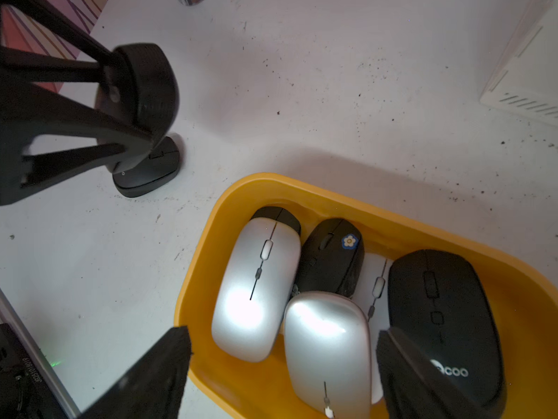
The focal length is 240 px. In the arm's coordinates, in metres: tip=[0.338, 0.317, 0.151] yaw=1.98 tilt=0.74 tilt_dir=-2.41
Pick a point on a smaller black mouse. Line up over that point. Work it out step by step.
Smaller black mouse: pixel (330, 259)
Going straight down, the gripper lands at: (319, 312)
Offset right in the picture ≈ 0.007 m
Offset up in the picture ≈ 0.034 m
Picture right, in the arm's axes = (cos(yaw), sin(yaw)) = (cos(1.98), sin(1.98)) = (-0.398, 0.917)
Picture up, in the arm's axes = (-sin(yaw), cos(yaw)) = (-0.917, -0.398)
Move = offset right · picture right + offset up · picture up = 0.007 · (-0.398, 0.917) + 0.034 · (-0.917, -0.398) = (-0.034, -0.007) m
New position = tip + move = (0.338, 0.317) + (-0.034, -0.007) = (0.304, 0.310) m
Length of the move = √((-0.034)² + (-0.007)²) = 0.035 m
Lined up to begin with (within 0.02 m)? 0.035 ≥ 0.02, so no
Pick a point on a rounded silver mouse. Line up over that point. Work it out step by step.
Rounded silver mouse: pixel (327, 343)
Going straight down, the gripper lands at: (319, 312)
Offset right in the picture ≈ 0.005 m
Offset up in the picture ≈ -0.019 m
Picture right, in the arm's axes = (cos(yaw), sin(yaw)) = (cos(1.98), sin(1.98)) = (-0.398, 0.917)
Picture up, in the arm's axes = (-sin(yaw), cos(yaw)) = (-0.917, -0.398)
Move = offset right · picture right + offset up · picture up = 0.005 · (-0.398, 0.917) + (-0.019) · (-0.917, -0.398) = (0.015, 0.012) m
New position = tip + move = (0.338, 0.317) + (0.015, 0.012) = (0.353, 0.329) m
Length of the move = √(0.015² + 0.012²) = 0.019 m
Lined up to begin with (within 0.02 m)? 0.019 < 0.02, so yes
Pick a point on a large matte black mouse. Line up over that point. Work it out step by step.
Large matte black mouse: pixel (443, 314)
Going straight down, the gripper lands at: (319, 312)
Offset right in the picture ≈ 0.078 m
Offset up in the picture ≈ 0.001 m
Picture right, in the arm's axes = (cos(yaw), sin(yaw)) = (cos(1.98), sin(1.98)) = (-0.398, 0.917)
Picture up, in the arm's axes = (-sin(yaw), cos(yaw)) = (-0.917, -0.398)
Move = offset right · picture right + offset up · picture up = 0.078 · (-0.398, 0.917) + 0.001 · (-0.917, -0.398) = (-0.032, 0.071) m
New position = tip + move = (0.338, 0.317) + (-0.032, 0.071) = (0.306, 0.388) m
Length of the move = √((-0.032)² + 0.071²) = 0.078 m
Lined up to begin with (within 0.02 m)? 0.078 ≥ 0.02, so no
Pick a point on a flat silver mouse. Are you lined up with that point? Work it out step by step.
Flat silver mouse: pixel (258, 289)
Going straight down, the gripper lands at: (319, 312)
Offset right in the picture ≈ -0.049 m
Offset up in the picture ≈ 0.012 m
Picture right, in the arm's axes = (cos(yaw), sin(yaw)) = (cos(1.98), sin(1.98)) = (-0.398, 0.917)
Picture up, in the arm's axes = (-sin(yaw), cos(yaw)) = (-0.917, -0.398)
Move = offset right · picture right + offset up · picture up = -0.049 · (-0.398, 0.917) + 0.012 · (-0.917, -0.398) = (0.008, -0.050) m
New position = tip + move = (0.338, 0.317) + (0.008, -0.050) = (0.346, 0.267) m
Length of the move = √(0.008² + (-0.050)²) = 0.051 m
Lined up (within 0.02 m)? 0.051 ≥ 0.02, so no
